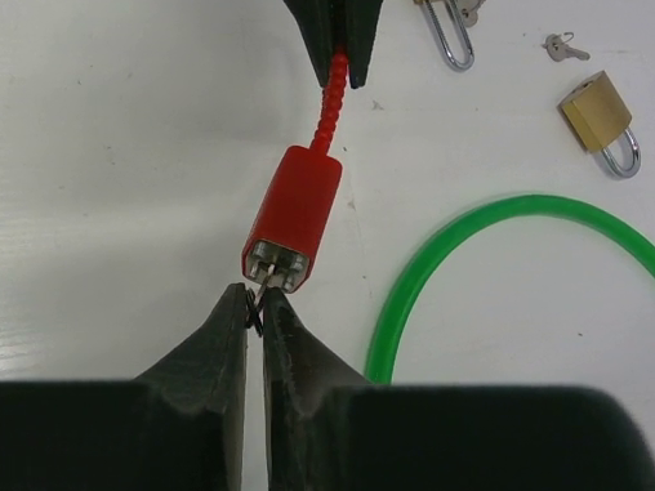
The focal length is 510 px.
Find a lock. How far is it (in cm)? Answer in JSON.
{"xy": [595, 110], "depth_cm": 33.0}
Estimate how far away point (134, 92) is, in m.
0.227
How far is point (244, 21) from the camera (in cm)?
25.6
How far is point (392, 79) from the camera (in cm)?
28.7
